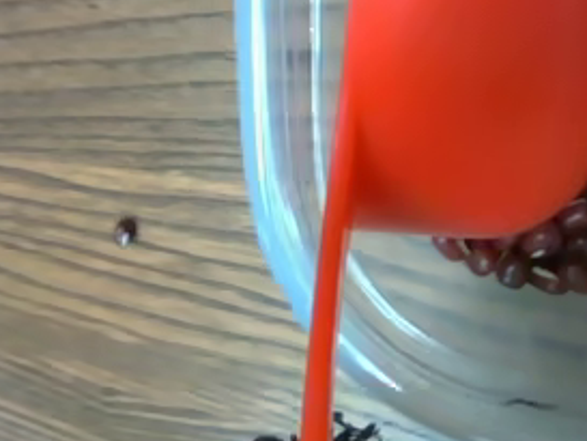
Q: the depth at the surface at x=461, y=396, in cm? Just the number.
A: 17.5
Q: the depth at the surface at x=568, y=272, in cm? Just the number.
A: 11.9
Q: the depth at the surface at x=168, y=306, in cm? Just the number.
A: 21.0
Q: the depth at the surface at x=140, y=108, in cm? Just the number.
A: 19.9
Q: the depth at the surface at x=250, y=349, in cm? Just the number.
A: 20.0
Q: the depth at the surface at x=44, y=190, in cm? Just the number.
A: 22.1
